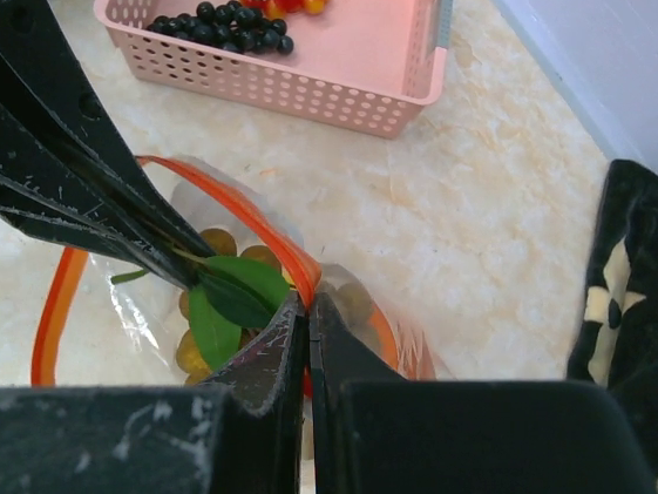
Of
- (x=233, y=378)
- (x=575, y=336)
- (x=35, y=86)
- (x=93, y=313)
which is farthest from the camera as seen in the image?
(x=575, y=336)

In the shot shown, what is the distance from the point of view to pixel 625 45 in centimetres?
48.1

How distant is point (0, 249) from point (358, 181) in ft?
1.051

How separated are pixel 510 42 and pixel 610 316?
324 mm

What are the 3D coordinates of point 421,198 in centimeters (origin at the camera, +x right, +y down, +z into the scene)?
(9.3, -4.8, 46.0)

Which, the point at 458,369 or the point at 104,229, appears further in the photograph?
the point at 458,369

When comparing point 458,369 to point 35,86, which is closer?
point 35,86

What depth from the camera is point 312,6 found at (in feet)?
1.524

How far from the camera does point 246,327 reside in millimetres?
204

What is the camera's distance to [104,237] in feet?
0.628

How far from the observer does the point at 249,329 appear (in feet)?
0.670

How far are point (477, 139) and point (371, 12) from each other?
18.4 centimetres

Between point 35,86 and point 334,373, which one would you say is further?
point 35,86

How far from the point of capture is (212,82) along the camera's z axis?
41.8 centimetres

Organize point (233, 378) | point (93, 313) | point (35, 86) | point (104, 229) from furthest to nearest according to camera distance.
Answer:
1. point (93, 313)
2. point (104, 229)
3. point (35, 86)
4. point (233, 378)

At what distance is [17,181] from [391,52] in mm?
435

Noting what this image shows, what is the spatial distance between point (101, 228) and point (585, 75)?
566mm

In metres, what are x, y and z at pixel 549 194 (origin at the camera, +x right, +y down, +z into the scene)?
(0.235, -0.056, 0.489)

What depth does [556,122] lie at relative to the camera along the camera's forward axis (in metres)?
0.516

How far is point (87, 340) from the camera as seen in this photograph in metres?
0.372

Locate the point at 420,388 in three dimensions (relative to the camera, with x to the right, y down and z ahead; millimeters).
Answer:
(7, 11, 34)

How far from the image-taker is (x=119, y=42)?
1.252ft

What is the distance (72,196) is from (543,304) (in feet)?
1.414
